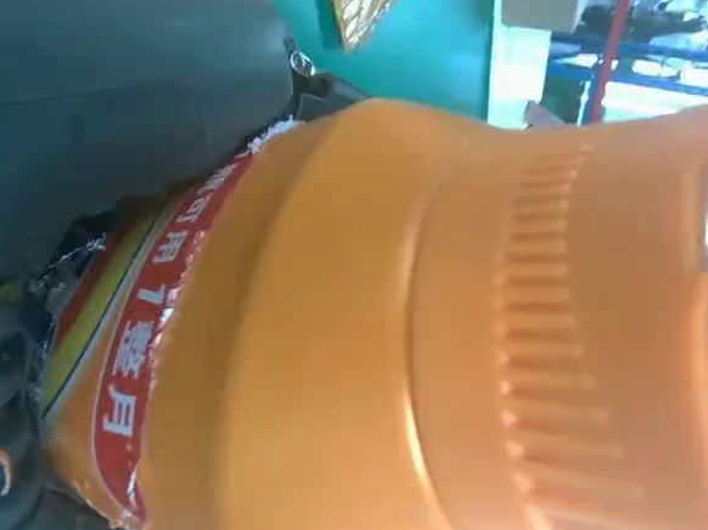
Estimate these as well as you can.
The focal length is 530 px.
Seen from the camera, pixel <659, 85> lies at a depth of 244.6 cm.
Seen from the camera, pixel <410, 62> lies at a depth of 59.6 cm.
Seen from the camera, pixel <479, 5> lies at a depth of 74.3 cm.
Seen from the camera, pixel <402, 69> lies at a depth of 58.4 cm.
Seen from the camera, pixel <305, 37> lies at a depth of 41.4 cm.
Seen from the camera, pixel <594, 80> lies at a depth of 232.9 cm.
